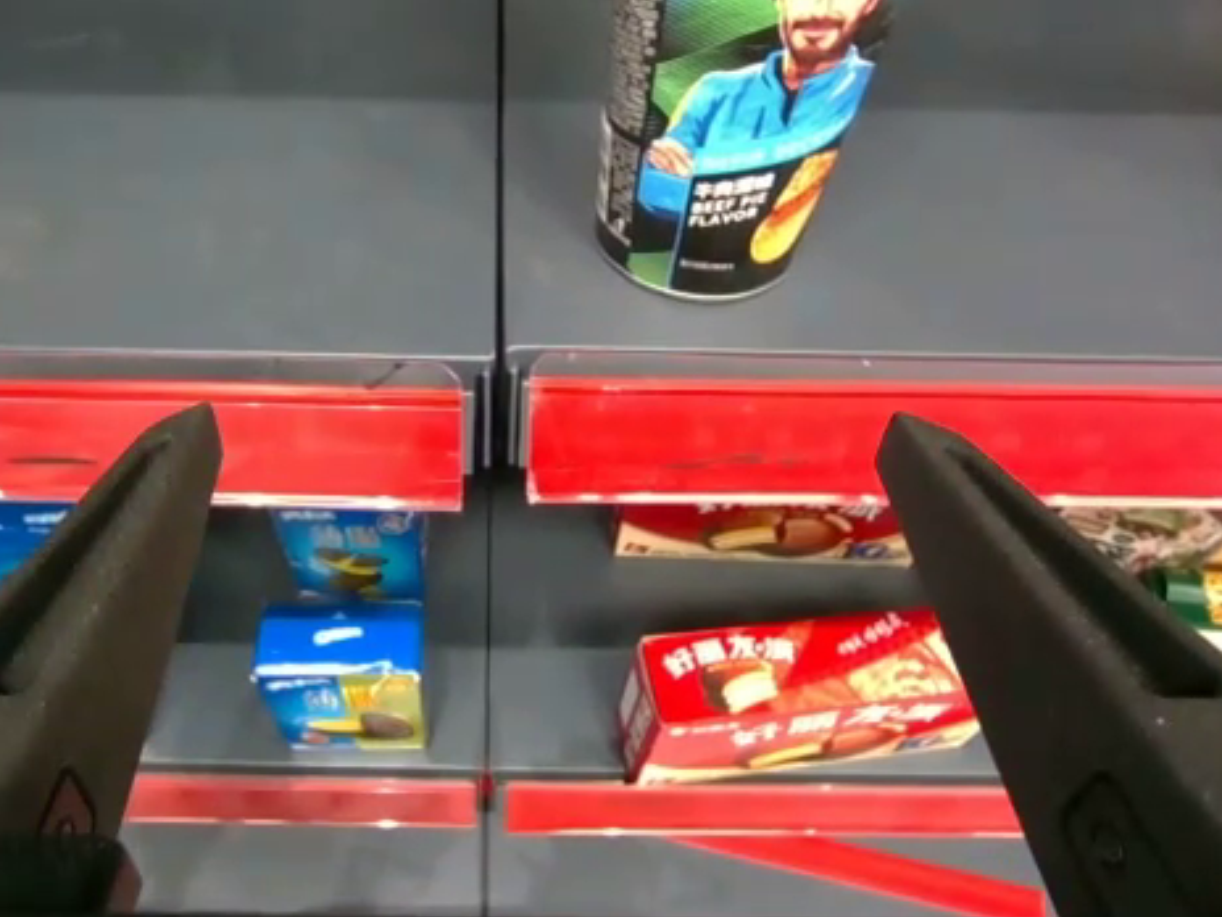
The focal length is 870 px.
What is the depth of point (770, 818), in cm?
57.8
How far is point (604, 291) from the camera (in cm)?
28.1
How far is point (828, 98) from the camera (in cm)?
23.0
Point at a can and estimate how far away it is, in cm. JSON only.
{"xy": [741, 72], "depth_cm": 22.4}
